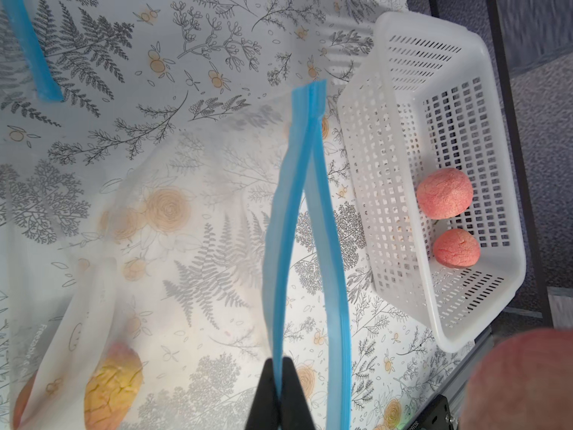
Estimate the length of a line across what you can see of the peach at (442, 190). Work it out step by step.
Physical size ~ 6.8 cm
Edge pixels: (433, 173), (456, 215)
Size in pixels = sqrt((456 - 433)**2 + (215 - 173)**2) = 48 px
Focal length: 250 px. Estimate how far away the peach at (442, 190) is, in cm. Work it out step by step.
Distance from the camera = focal length * physical size / size in pixels = 250 * 6.8 / 48 = 35.4 cm
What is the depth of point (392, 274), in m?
0.319
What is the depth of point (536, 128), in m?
0.416
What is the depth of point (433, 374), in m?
0.427
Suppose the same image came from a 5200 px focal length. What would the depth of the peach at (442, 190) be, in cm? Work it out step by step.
Distance from the camera = focal length * physical size / size in pixels = 5200 * 6.8 / 48 = 736.7 cm
